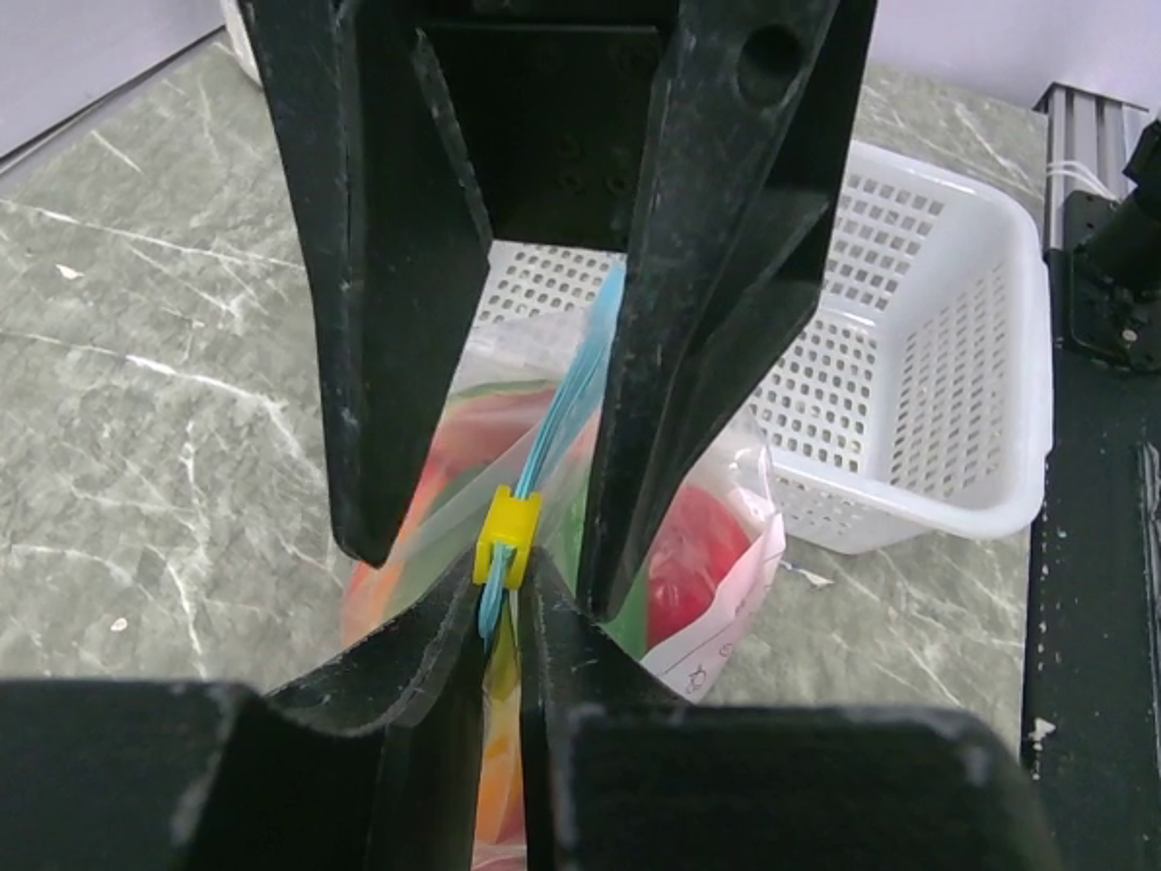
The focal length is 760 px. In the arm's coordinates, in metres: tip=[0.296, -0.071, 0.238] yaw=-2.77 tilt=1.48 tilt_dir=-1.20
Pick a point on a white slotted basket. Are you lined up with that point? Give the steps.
White slotted basket: at (903, 417)
Where the gripper would land, going straight down: (505, 561)
Gap right in the picture ≈ 0.245 m
Gap up in the picture ≈ 0.226 m
Picture right, in the arm's axes = (cos(yaw), sin(yaw)) = (cos(-2.77), sin(-2.77)) = (-0.932, -0.363)
Picture up, in the arm's axes = (-sin(yaw), cos(yaw)) = (0.363, -0.932)
Move = gap right · picture right + gap up · picture up = 0.245 · (-0.932, -0.363) + 0.226 · (0.363, -0.932) = (-0.146, -0.300) m
Target = tip + move = (0.296, -0.071) + (-0.146, -0.300) = (0.150, -0.371) m
Distance to move = √((-0.146)² + (-0.300)²) = 0.334 m
Lined up (within 0.02 m)? 0.334 ≥ 0.02, so no
